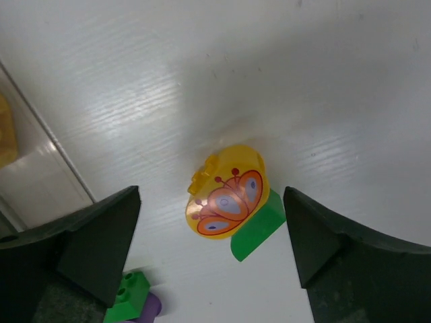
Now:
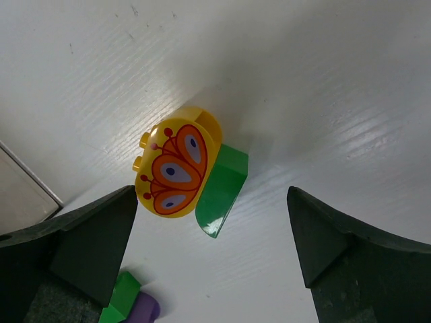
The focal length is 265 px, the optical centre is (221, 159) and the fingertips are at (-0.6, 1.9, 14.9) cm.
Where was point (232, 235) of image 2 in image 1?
[254, 260]
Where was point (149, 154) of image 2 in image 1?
[210, 184]
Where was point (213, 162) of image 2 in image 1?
[263, 203]
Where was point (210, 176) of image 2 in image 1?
[256, 213]
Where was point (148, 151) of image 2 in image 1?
[210, 182]
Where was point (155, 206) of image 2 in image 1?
[198, 226]
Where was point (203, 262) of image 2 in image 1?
[217, 275]
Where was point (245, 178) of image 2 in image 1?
[283, 222]
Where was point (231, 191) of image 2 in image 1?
[269, 228]
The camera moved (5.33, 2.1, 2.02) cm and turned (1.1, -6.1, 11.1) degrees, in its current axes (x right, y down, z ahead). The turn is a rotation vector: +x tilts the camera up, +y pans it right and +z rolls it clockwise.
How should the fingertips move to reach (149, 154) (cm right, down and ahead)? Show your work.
In image 1: (210, 184)
Lens distortion: small
Corrected for the turn = (210, 184) rotated by (-1.1, 6.1, -11.1) degrees = (244, 188)
Shift in x = 244 - 149 = 95 px
Pixels from centre = 244 - 221 = 23 px
Depth = (focal length × move right - pixels from centre × move ahead) / shift = (265 × 5.33 - 23 × 2.02) / 95 = (1412.45 - 46.46) / 95 = 1365.99 / 95 = 14.4 cm
Right of the camera = (x - centre x) × depth / focal length = (149 - 221) × 14.4 / 265 = -3.9 cm
Down from the camera = (y - centre y) × depth / focal length = (154 - 159) × 14.4 / 265 = -0.3 cm
From the fingertips = (right, down, depth) - fingertips = (-3.9, -0.3, 14.4) - (-0.6, 1.9, 14.9) = (-3.3, -2.2, -0.5) cm
Between the fingers? no
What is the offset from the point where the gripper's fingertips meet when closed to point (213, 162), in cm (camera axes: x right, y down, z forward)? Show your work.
In image 1: (263, 203)
Lens distortion: small
Corrected for the turn = (263, 203) rotated by (-1.1, 6.1, -11.1) degrees = (301, 197)
Shift in x = 301 - 213 = 88 px
Pixels from centre = 301 - 221 = 80 px
Depth = (focal length × move right - pixels from centre × move ahead) / shift = (265 × 5.33 - 80 × 2.02) / 88 = (1412.45 - 161.6) / 88 = 1250.85 / 88 = 14.2 cm
Right of the camera = (x - centre x) × depth / focal length = (213 - 221) × 14.2 / 265 = -0.4 cm
Down from the camera = (y - centre y) × depth / focal length = (162 - 159) × 14.2 / 265 = 0.2 cm
From the fingertips = (right, down, depth) - fingertips = (-0.4, 0.2, 14.2) - (-0.6, 1.9, 14.9) = (0.2, -1.7, -0.7) cm
Between the fingers? maybe
